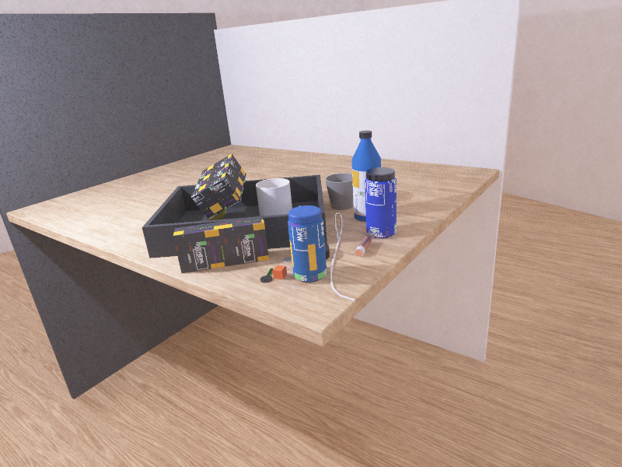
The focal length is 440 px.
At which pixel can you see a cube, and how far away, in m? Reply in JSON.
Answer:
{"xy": [280, 272], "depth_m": 0.841}

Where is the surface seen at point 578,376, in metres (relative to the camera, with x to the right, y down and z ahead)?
(0.961, 0.514, 1.578)

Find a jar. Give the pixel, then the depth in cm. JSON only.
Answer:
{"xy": [381, 202], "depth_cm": 94.2}

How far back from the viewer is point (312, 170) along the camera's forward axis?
1.554 meters

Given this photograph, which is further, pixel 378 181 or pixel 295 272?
pixel 378 181

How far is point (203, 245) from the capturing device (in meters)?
0.889

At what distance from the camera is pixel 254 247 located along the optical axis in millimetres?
912

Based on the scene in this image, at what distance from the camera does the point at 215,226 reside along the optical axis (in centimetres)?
89.4

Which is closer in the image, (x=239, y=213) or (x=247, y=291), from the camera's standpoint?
(x=247, y=291)

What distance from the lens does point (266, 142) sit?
1941mm

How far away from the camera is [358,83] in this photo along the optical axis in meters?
1.570

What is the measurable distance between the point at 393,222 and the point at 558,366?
1.117 meters

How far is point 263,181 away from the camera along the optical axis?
1113 mm

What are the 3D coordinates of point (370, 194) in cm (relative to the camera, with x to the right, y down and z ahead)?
(12.8, -8.3, 94.7)

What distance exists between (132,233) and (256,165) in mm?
659

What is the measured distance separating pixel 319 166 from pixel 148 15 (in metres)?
0.855

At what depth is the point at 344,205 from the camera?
3.801 feet

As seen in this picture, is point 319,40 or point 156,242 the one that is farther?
point 319,40

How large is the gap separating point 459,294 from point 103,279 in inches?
53.20
